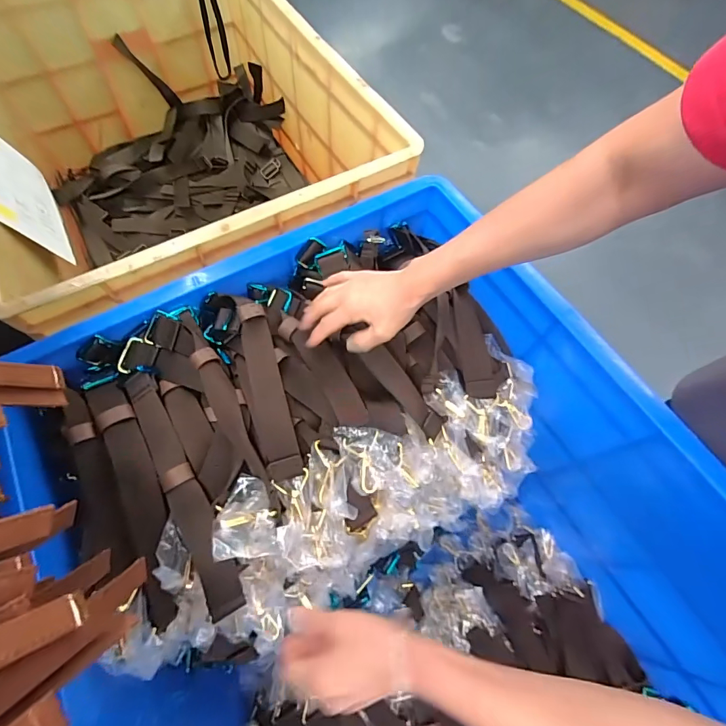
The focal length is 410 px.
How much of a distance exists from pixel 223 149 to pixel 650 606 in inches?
51.64

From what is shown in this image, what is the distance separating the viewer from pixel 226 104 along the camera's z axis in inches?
42.64

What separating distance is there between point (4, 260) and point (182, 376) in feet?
0.976

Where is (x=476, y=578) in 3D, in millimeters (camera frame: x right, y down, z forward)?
(194, 369, 759)

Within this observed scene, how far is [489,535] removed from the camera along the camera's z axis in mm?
790

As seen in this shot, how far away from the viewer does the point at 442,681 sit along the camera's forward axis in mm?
304

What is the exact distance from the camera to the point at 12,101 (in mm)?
916

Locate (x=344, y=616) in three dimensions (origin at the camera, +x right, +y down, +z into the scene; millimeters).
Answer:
(-16, 202, 348)

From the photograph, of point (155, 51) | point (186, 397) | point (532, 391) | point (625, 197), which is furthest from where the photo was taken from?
point (155, 51)

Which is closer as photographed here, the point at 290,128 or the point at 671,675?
the point at 671,675

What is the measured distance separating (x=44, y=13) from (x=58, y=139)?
1.034 ft

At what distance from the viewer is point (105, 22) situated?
894mm

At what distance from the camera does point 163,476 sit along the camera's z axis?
0.434 meters

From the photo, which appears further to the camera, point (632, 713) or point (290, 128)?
point (290, 128)

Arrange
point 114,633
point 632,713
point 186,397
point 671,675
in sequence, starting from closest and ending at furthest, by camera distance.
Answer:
point 114,633, point 632,713, point 186,397, point 671,675

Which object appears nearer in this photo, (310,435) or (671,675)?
(310,435)

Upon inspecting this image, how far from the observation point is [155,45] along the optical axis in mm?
969

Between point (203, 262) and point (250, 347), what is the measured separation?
0.176 m

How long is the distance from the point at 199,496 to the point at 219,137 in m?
1.019

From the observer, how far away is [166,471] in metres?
0.435

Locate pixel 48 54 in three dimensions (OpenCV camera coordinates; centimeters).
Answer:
(-71.8, -70.4, 86.0)

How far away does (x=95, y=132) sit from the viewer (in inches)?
41.44

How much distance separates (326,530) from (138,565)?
210mm
